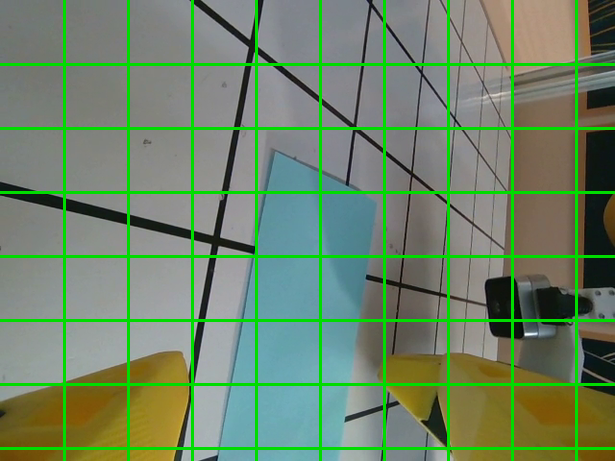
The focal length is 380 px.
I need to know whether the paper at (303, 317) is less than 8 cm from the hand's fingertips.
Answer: no
